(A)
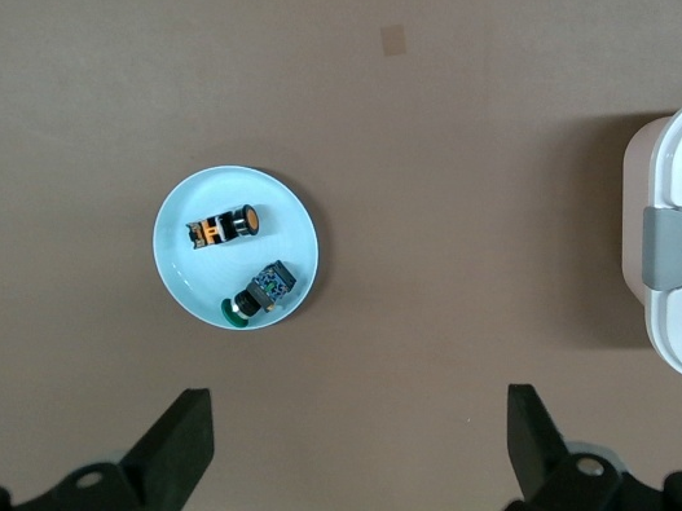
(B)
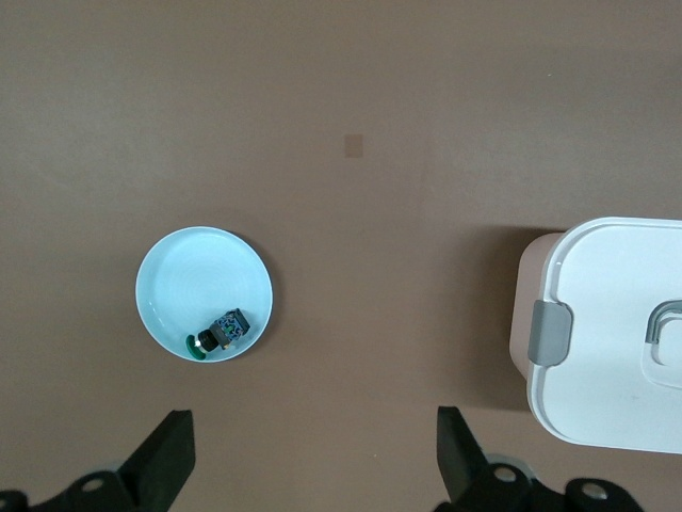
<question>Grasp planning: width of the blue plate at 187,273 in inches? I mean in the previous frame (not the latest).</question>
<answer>7.4 inches</answer>
